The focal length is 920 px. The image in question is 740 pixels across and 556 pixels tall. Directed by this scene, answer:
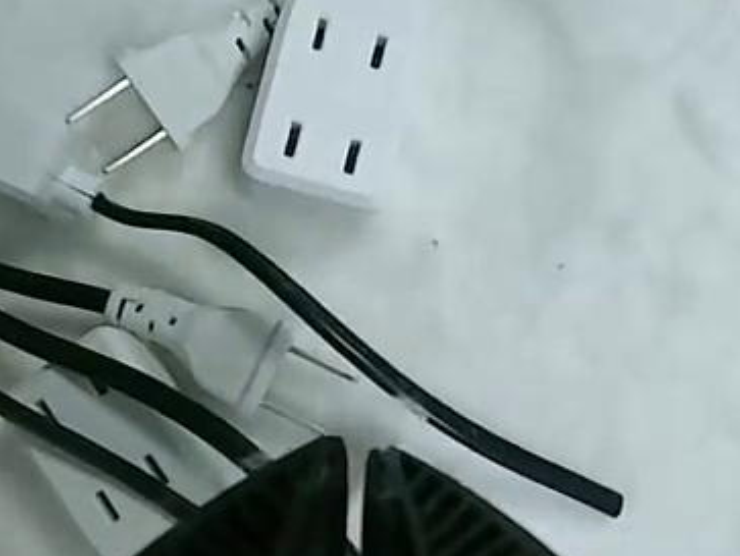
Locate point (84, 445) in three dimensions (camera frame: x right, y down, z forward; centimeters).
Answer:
(-5.3, 3.1, 17.3)

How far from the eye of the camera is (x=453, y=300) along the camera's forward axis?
0.192 m

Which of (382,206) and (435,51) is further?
(435,51)

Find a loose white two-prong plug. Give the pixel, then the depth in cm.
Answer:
[227, 347], 18.5 cm

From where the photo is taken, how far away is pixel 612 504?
0.590 ft

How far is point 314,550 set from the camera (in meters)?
0.120

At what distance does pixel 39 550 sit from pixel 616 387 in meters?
0.127

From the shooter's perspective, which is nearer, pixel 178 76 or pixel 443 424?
pixel 443 424

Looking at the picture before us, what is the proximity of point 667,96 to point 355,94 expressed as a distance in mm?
66

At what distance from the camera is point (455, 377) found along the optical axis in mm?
190

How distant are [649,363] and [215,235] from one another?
0.297 feet

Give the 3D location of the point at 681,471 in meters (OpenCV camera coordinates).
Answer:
(0.063, 0.039, 0.181)

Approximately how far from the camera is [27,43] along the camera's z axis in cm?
21.5

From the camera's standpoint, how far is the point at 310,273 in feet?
0.648

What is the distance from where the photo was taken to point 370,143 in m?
0.180

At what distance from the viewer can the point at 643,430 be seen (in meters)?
0.183

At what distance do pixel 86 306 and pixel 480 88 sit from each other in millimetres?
94
